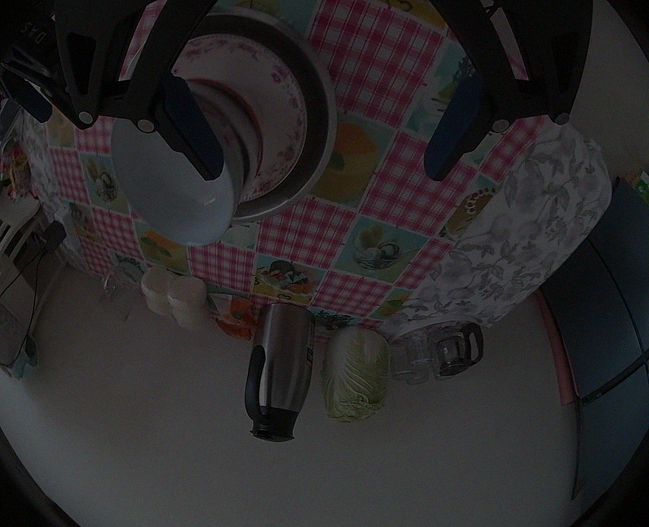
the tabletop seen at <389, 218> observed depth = 330 mm
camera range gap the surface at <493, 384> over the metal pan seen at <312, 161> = 458 mm
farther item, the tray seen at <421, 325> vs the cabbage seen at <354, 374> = The tray
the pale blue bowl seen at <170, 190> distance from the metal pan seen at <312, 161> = 129 mm
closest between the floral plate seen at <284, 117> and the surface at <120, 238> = The floral plate seen at <284, 117>
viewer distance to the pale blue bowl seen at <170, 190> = 161 mm
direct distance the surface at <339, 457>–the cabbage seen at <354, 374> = 270 mm
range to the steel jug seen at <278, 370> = 405 mm
